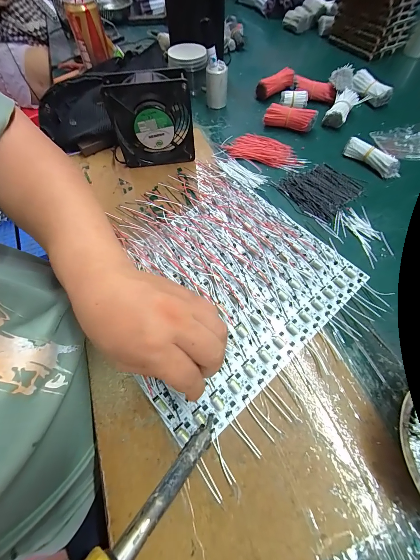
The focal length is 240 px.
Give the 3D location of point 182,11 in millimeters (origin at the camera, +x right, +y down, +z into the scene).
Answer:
(-68, -655, 582)

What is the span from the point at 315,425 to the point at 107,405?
207 millimetres

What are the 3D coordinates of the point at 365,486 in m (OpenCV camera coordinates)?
(0.134, 0.179, 0.206)

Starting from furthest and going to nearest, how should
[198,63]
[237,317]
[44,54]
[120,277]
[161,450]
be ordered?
[44,54] → [198,63] → [237,317] → [161,450] → [120,277]

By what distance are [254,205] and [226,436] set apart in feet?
0.970

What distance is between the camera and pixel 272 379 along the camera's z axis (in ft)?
0.814

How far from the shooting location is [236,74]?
0.585m

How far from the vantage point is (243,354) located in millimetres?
261

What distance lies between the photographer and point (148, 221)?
351 millimetres

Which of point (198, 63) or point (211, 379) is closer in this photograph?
point (211, 379)

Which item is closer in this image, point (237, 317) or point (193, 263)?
point (237, 317)

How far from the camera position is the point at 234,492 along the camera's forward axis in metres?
0.207

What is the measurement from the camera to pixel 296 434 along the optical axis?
0.226 metres

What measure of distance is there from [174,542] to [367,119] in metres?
0.693

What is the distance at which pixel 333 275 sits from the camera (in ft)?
1.000

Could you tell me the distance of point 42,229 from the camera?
20.9cm

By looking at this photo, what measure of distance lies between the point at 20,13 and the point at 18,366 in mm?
1395

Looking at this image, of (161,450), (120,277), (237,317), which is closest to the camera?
(120,277)

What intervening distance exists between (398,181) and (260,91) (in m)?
0.336

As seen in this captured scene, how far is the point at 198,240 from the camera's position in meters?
0.332

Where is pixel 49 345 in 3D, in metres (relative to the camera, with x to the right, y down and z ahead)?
(-0.153, 0.062, 0.226)

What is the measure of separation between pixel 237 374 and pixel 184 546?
0.139 metres

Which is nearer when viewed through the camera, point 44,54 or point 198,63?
point 198,63
